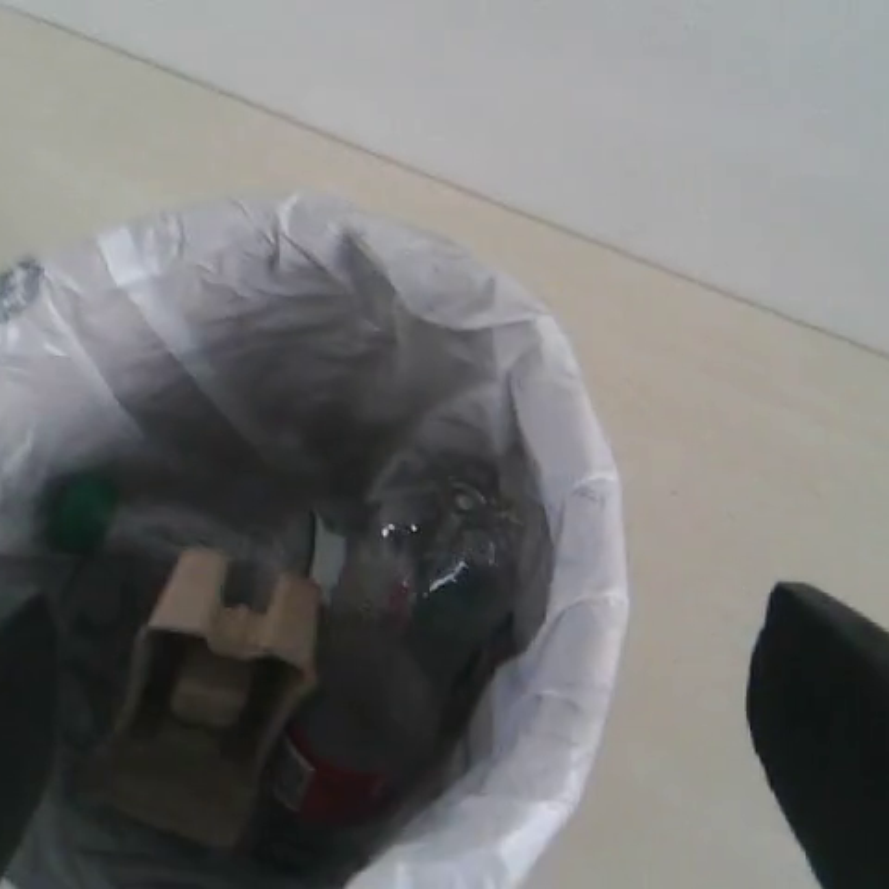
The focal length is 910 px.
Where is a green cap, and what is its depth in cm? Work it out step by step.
Location: (84, 510)
Endpoints: (80, 471), (80, 554)
Size in pixels = 554 - 471 = 83 px
True size ≈ 3.6 cm
Depth = focal length × true size / size in pixels = 910 × 3.6 / 83 = 39.5 cm
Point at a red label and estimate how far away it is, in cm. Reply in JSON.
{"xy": [350, 775], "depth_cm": 34.9}
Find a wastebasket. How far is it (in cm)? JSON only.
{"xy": [573, 558], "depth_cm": 24.2}
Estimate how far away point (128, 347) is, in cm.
35.4
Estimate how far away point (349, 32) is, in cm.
55.3
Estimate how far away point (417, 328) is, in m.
0.312
